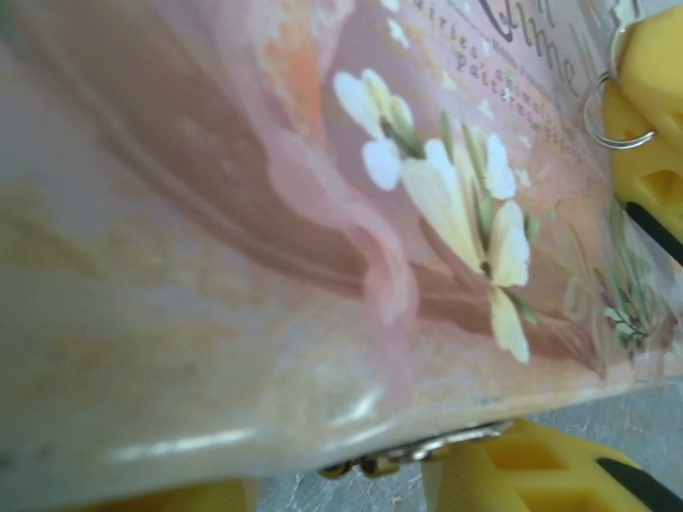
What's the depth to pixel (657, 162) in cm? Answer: approximately 9.1 cm
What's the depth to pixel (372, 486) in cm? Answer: approximately 13.7 cm
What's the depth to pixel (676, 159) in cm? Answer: approximately 8.7 cm
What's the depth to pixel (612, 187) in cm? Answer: approximately 10.6 cm
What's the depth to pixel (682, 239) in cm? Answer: approximately 10.4 cm
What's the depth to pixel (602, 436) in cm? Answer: approximately 28.4 cm
